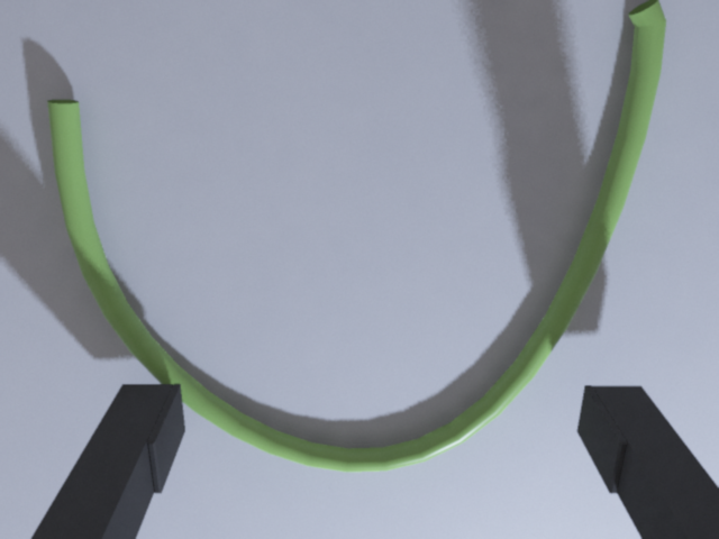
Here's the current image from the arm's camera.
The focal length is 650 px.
Input: Taking depth into account, what's the distance between the point at (264, 167) and the point at (575, 244)? No need to be exact.
Output: 85 millimetres
Input: How far back from the lens is the point at (264, 167)? No need to be exact.
Output: 162 millimetres
Input: Tell me the distance from the viewpoint to the point at (45, 270). No need to be exact.
Output: 170 millimetres
Input: In three-dimensional space, how far apart are the point at (45, 270) and the point at (677, 359)? No need to be exact.
Output: 179 millimetres
